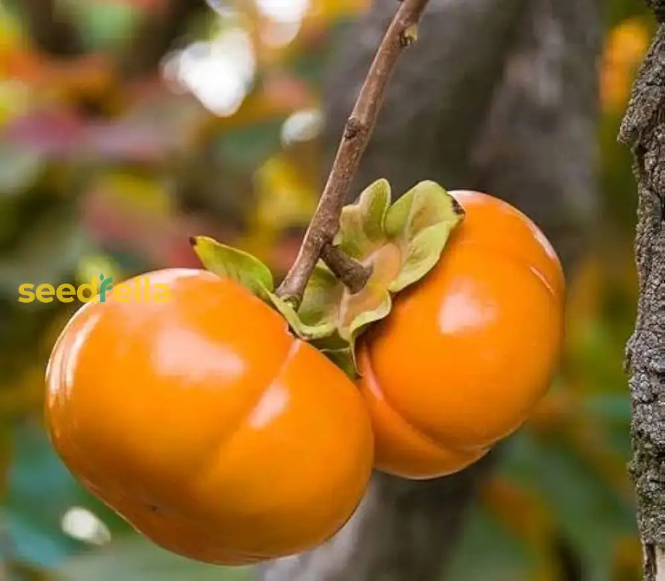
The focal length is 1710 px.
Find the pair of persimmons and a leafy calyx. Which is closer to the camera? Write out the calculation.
Pair of persimmons: at (286, 407), depth ~ 36.7 cm
Leafy calyx: at (365, 243), depth ~ 42.4 cm
Depths: 36.7 < 42.4
Closer to the camera: pair of persimmons
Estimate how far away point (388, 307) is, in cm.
39.3
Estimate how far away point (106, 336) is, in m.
0.370
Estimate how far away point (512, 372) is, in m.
0.384
